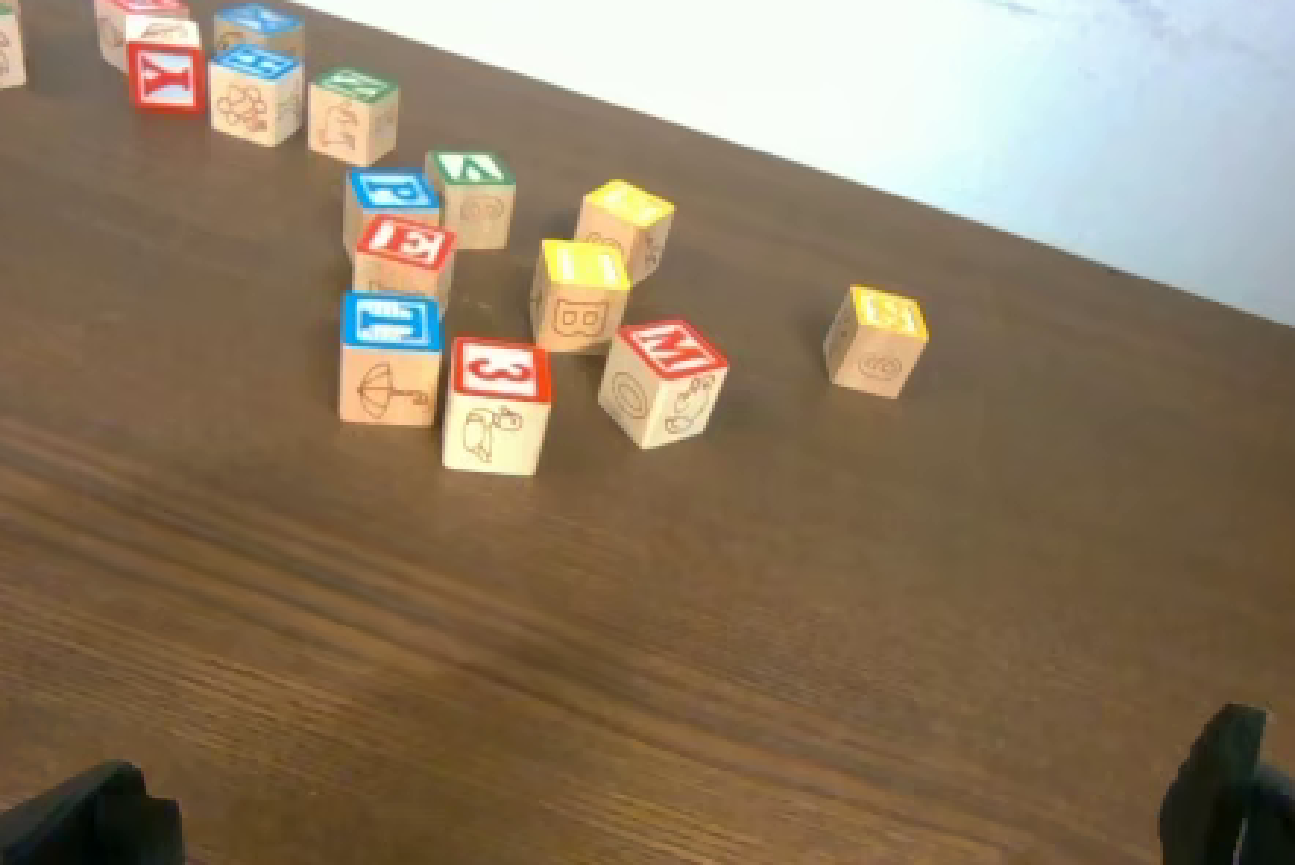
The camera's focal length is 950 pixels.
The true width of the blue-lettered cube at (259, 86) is 3.9 cm.
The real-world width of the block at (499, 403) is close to 3.1 cm.
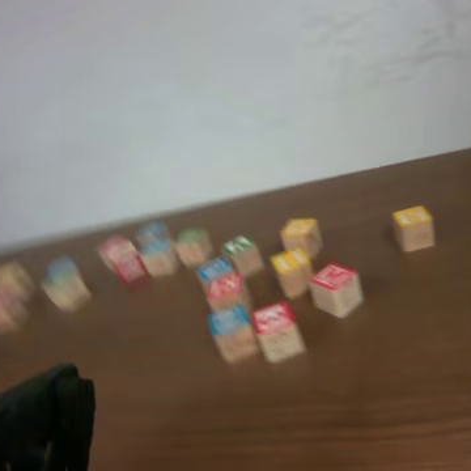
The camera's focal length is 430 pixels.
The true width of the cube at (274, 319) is 3.1 cm.
